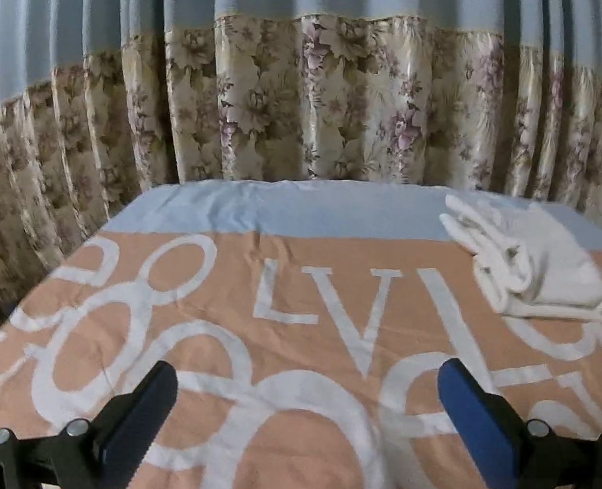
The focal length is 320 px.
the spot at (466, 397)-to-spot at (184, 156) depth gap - 747 mm
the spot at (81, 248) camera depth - 421 mm
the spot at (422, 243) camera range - 421 mm
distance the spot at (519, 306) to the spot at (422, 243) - 171 mm
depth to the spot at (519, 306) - 277 mm
